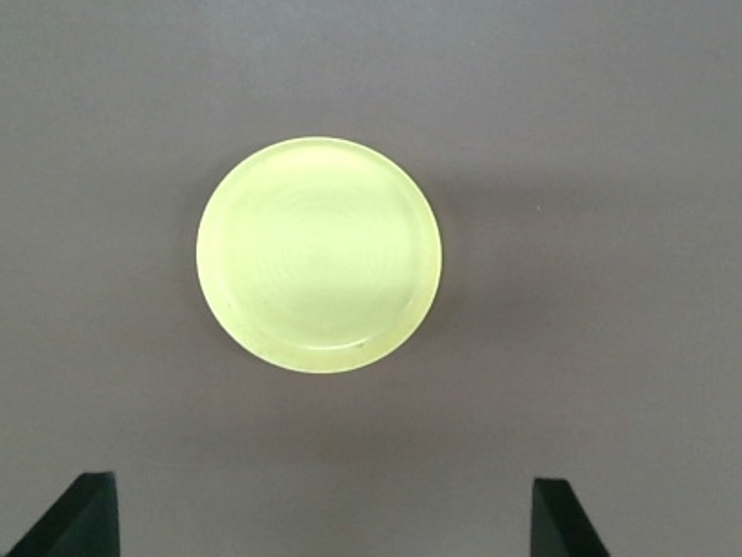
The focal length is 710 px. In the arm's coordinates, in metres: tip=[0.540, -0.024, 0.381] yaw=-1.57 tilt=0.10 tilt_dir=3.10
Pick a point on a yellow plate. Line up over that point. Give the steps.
Yellow plate: at (319, 252)
Going straight down, the gripper lands at: (360, 209)
Gap right in the image ≈ -0.032 m
Gap up in the image ≈ -0.033 m
Image right, in the arm's axes = (cos(yaw), sin(yaw)) = (cos(-1.57), sin(-1.57)) = (0.001, -1.000)
Image up, in the arm's axes = (-sin(yaw), cos(yaw)) = (1.000, 0.001)
Move = gap right · image right + gap up · image up = -0.032 · (0.001, -1.000) + (-0.033) · (1.000, 0.001) = (-0.033, 0.032) m
New position = tip + move = (0.540, -0.024) + (-0.033, 0.032) = (0.507, 0.008) m
Length of the move = √((-0.033)² + 0.032²) = 0.046 m
Lined up before moving (within 0.02 m)? 0.046 ≥ 0.02, so no
